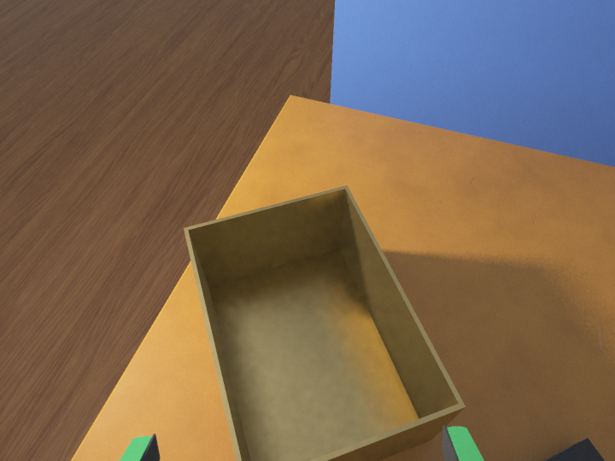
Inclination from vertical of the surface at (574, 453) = 90 degrees
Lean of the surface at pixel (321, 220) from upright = 0 degrees
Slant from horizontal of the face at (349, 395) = 0 degrees
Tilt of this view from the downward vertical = 36 degrees
